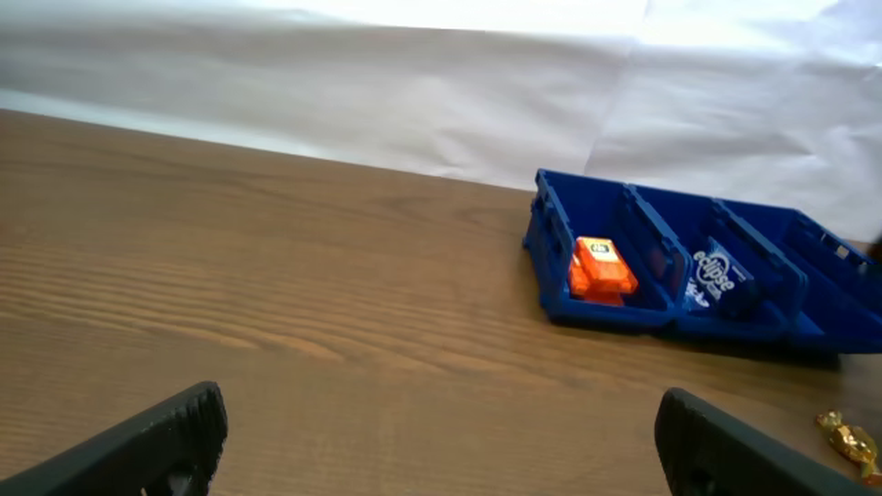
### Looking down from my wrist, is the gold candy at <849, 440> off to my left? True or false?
False

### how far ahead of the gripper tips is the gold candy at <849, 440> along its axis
About 16.9 centimeters

